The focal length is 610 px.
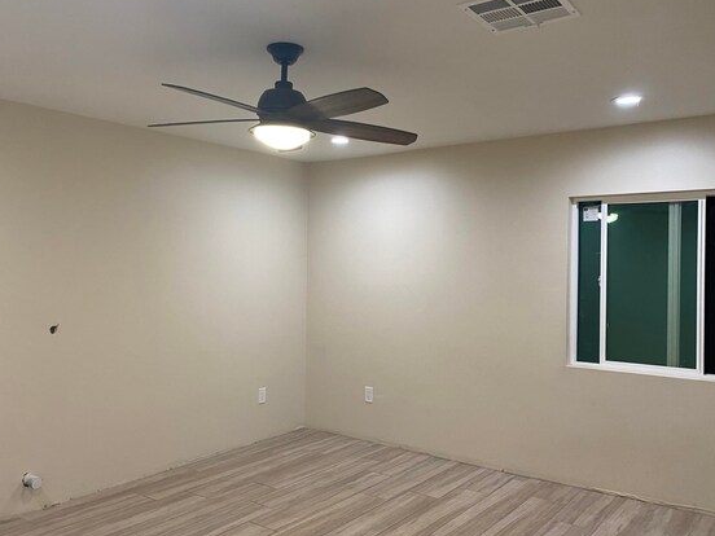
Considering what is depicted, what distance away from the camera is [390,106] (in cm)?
363

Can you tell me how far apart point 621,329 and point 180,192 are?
3336 mm

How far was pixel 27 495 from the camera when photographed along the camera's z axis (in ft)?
12.1

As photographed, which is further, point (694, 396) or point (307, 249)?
point (307, 249)

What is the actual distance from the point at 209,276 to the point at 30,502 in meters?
1.95

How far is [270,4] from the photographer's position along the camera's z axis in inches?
87.8

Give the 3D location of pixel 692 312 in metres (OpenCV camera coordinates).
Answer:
(2.20, 0.29, 4.02)

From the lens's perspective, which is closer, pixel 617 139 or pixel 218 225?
pixel 617 139

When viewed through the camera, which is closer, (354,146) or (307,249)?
(354,146)

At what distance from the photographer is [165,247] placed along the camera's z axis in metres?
4.48

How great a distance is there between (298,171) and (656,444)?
142 inches

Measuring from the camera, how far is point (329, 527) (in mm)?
3548

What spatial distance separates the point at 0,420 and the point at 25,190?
1368 mm

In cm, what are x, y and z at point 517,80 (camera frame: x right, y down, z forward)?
(82, -96, 314)

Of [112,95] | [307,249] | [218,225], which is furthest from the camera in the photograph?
[307,249]

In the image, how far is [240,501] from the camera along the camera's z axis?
390cm

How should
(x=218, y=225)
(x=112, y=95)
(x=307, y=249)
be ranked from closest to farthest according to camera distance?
(x=112, y=95) < (x=218, y=225) < (x=307, y=249)

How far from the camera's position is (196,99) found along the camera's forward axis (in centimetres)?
348

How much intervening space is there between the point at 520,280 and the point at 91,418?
3154mm

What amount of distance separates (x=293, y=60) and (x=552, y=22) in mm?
1090

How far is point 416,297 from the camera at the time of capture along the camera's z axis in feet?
16.6

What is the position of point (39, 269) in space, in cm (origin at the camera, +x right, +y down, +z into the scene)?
(-196, 1, 374)

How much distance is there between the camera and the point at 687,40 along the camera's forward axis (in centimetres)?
257
